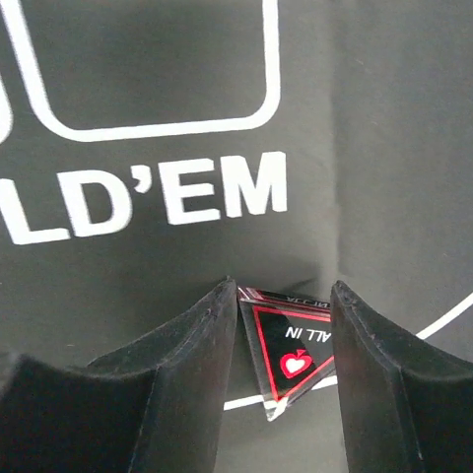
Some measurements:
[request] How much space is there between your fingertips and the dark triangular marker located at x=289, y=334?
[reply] 1.1 inches.
